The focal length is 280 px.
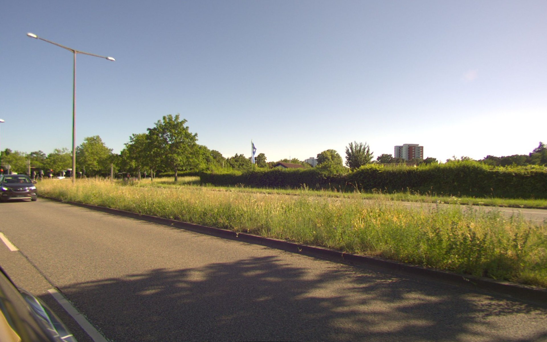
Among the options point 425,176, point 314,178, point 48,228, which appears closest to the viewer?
point 48,228

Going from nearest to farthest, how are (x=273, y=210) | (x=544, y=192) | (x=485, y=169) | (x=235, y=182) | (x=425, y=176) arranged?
(x=273, y=210), (x=544, y=192), (x=485, y=169), (x=425, y=176), (x=235, y=182)

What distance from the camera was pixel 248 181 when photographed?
3918 centimetres

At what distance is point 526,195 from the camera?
65.2 ft

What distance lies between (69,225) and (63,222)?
0.92 meters

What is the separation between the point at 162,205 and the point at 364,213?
24.3ft

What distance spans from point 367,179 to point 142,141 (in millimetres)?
45631

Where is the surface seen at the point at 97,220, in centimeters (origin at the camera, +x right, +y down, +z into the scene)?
(-613, 173, 1012)

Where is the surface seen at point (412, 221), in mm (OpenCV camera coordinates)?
(3144, 1099, 6228)

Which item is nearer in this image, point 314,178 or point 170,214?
point 170,214

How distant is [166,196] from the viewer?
10.9 metres

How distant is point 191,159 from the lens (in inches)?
2113

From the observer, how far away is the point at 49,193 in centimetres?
2118

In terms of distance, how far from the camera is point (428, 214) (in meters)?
7.35

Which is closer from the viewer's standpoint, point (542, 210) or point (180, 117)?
point (542, 210)

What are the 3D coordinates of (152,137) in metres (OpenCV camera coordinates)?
(-19.69, -5.37, 48.12)

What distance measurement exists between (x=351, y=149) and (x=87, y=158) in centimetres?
7683

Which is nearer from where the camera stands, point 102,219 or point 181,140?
point 102,219

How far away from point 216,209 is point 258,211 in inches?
60.1

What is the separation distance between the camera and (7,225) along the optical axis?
882cm

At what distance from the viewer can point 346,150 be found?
33.3 metres

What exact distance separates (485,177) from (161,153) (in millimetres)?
44513

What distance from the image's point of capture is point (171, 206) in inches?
408
